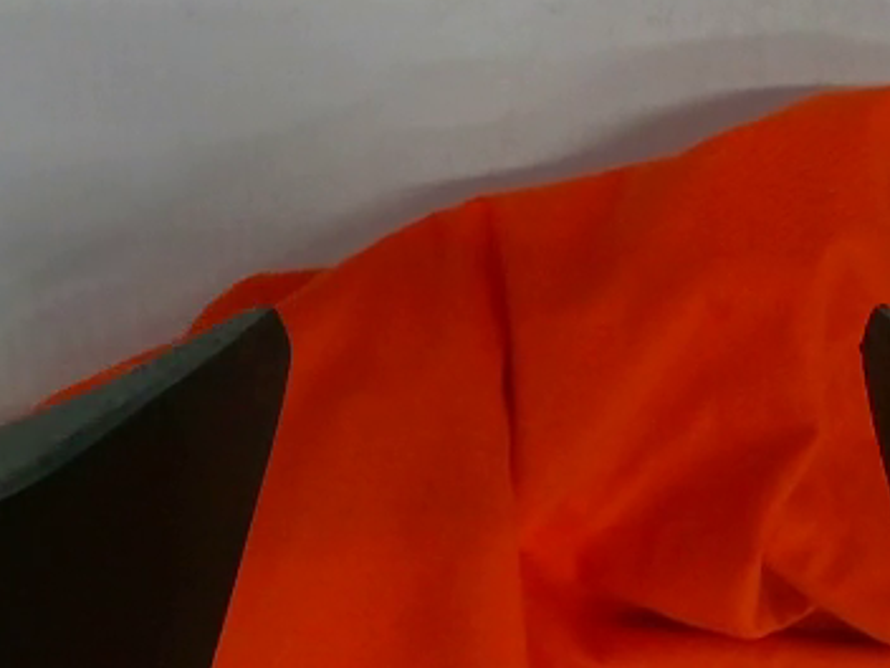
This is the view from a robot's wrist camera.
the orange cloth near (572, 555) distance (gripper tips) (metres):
0.138
